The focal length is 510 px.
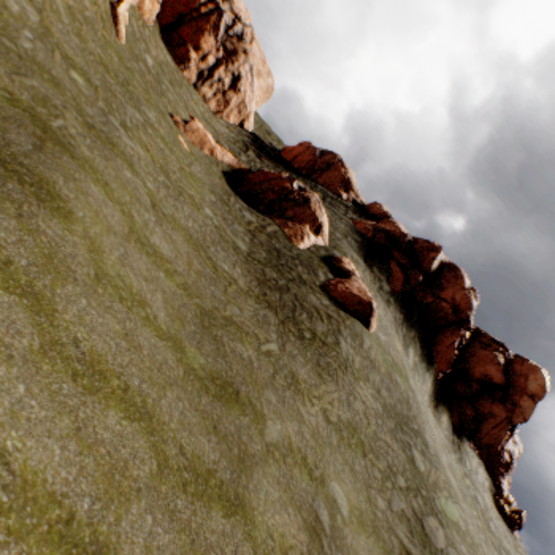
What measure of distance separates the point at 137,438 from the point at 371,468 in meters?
11.2

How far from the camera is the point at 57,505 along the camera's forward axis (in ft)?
21.3

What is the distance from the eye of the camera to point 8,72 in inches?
556

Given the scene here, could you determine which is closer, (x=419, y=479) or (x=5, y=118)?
(x=5, y=118)

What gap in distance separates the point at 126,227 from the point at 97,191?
1135 millimetres

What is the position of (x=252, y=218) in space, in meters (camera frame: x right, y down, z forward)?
(-1.22, -2.75, 25.42)

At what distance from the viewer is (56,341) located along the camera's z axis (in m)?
8.47

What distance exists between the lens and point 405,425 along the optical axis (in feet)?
71.0

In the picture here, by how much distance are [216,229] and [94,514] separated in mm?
14859

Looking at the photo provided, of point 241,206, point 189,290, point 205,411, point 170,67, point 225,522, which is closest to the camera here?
point 225,522

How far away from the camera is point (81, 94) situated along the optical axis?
17454mm

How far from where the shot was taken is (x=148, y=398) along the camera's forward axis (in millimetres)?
9886

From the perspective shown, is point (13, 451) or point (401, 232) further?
point (401, 232)

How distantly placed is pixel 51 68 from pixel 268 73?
62.8 m

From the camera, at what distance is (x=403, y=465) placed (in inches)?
770

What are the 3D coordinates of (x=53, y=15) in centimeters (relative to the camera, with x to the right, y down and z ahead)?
(-797, -912, 1929)

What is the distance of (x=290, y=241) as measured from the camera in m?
25.8

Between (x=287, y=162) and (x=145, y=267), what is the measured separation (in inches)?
1161

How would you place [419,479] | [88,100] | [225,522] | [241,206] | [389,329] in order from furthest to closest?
[389,329] → [241,206] → [419,479] → [88,100] → [225,522]

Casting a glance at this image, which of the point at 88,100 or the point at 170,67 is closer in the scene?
the point at 88,100

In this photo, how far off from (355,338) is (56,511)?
16.9 metres

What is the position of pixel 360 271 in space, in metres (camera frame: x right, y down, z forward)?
(4.66, -0.15, 28.89)

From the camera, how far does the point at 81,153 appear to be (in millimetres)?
14086
